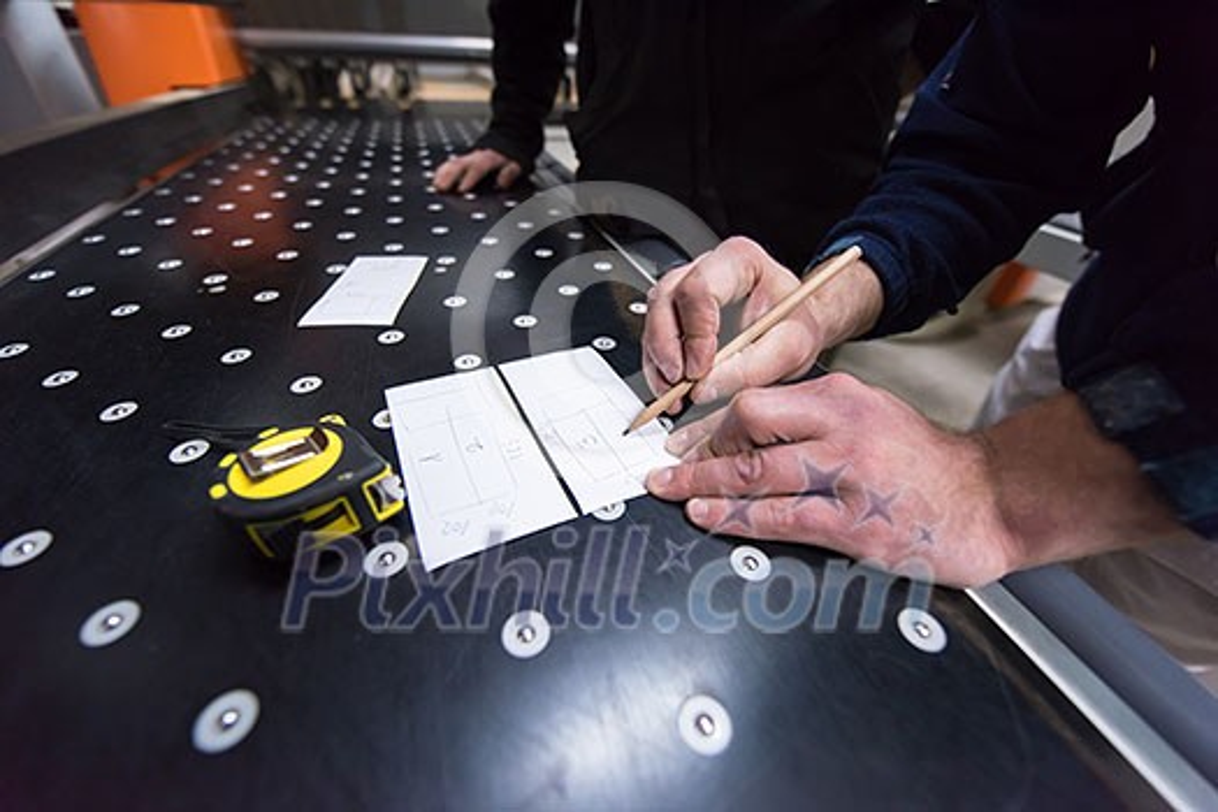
[request] Okay, and how long is the yellow tape measure at pixel (305, 488)? Say it as you would aloud.
[reply] eight centimetres
